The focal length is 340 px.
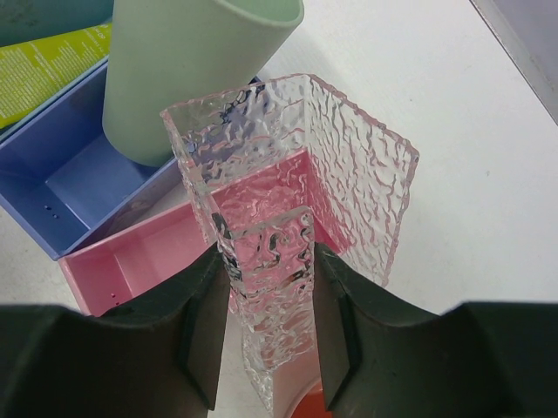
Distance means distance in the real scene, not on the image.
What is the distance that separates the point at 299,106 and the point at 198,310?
140mm

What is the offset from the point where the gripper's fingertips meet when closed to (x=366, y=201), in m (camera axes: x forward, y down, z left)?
(0.017, -0.022, -0.046)

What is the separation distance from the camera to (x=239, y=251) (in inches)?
4.41

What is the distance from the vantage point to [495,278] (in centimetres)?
30.6

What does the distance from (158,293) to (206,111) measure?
10.8cm

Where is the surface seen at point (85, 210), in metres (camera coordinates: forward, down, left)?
(0.265, 0.002, 0.150)

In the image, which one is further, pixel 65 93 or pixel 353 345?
pixel 65 93

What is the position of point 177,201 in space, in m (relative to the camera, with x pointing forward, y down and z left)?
(0.276, -0.005, 0.080)

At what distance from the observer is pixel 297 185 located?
21.9cm

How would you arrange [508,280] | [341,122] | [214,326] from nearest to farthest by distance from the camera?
1. [214,326]
2. [341,122]
3. [508,280]

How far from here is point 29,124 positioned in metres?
0.199

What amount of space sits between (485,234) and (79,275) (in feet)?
1.064

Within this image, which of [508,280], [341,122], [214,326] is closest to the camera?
[214,326]

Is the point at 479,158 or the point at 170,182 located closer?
the point at 170,182

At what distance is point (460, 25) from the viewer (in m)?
0.324

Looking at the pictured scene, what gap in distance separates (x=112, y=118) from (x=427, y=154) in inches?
10.11

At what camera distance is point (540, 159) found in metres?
0.322

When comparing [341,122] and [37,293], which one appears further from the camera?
[37,293]

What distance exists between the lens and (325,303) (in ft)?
0.337

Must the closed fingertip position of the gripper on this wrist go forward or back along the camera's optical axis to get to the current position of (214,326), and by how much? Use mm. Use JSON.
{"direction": "back", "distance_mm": 47}

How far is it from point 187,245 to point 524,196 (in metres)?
0.307

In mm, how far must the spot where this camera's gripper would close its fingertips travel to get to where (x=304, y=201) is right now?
84

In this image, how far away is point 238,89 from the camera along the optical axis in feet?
0.561

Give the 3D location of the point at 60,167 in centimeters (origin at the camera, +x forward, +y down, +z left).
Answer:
(26.3, -3.1, 16.8)

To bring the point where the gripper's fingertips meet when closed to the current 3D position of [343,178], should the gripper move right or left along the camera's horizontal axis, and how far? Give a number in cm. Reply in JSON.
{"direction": "right", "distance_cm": 3.8}

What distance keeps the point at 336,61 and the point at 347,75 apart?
0.016 meters

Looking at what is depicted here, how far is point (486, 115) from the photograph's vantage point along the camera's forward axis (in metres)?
0.319
